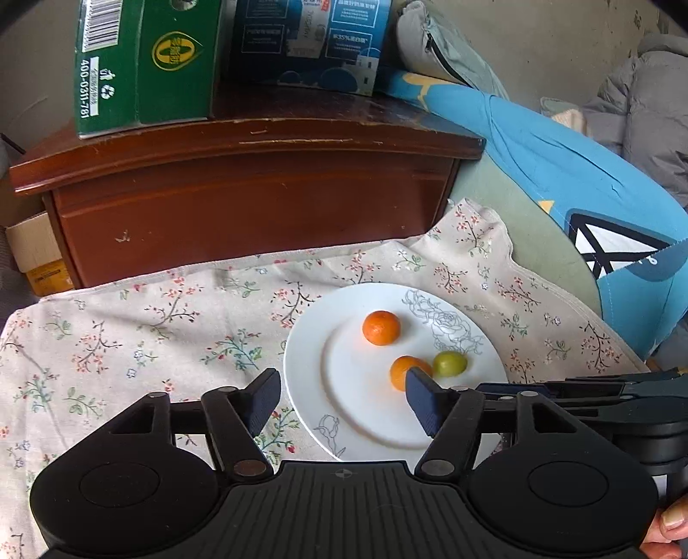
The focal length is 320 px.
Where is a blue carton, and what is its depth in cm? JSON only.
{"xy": [309, 43], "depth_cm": 36.8}
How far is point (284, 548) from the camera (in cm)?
3.9
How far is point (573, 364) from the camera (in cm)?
27.5
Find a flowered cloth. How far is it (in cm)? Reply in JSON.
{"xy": [128, 336], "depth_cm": 24.0}
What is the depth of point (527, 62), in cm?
66.2
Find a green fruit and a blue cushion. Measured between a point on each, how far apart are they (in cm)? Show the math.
Green fruit: pixel (449, 364), depth ≈ 25.5 cm
Blue cushion: pixel (581, 180), depth ≈ 23.7 cm
Difference in the image plane ≈ 22.4 cm
Depth difference = 25.5 − 23.7 = 1.8 cm
Total distance = √(difference in the image plane² + depth difference²) = √(22.4² + 1.8²) = 22.5 cm
